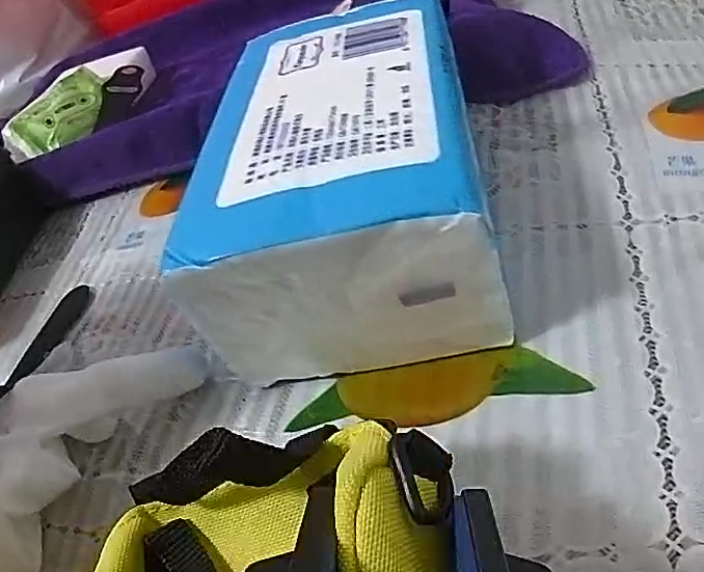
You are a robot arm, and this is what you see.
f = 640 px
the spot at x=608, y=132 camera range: 24.5 cm
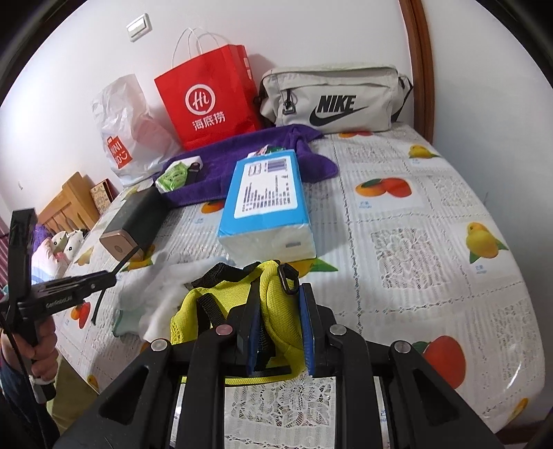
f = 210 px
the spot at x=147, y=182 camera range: 52.2 cm
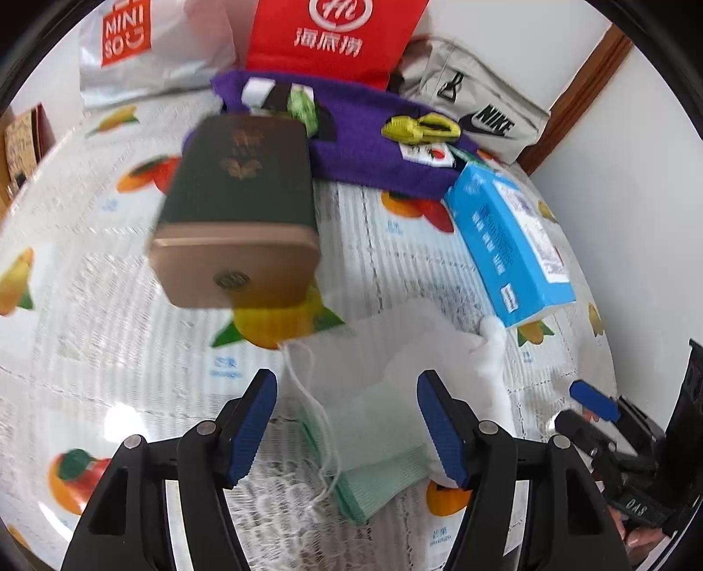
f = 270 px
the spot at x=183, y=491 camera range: 4.5 cm
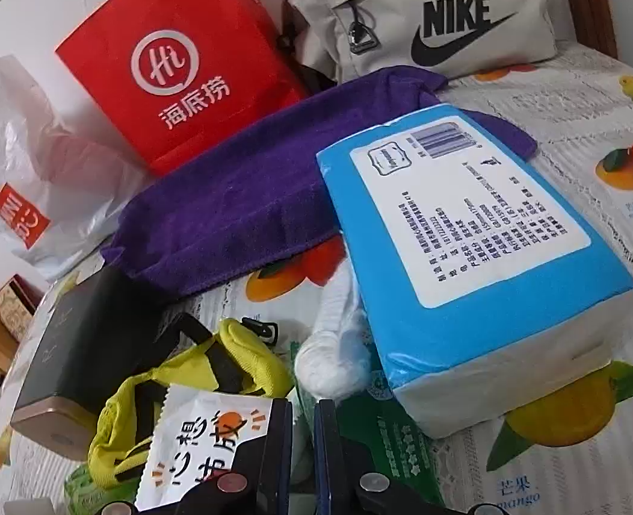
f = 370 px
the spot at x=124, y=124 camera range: 42.4 cm
